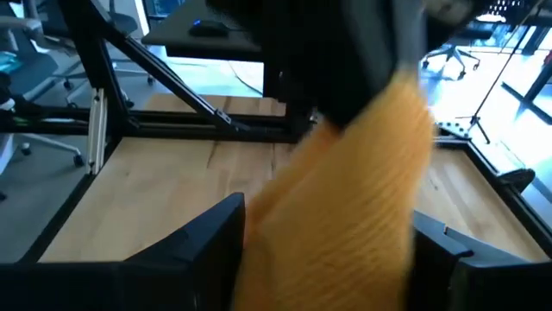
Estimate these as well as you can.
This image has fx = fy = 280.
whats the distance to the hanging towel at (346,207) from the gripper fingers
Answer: Distance is 4.2 cm.
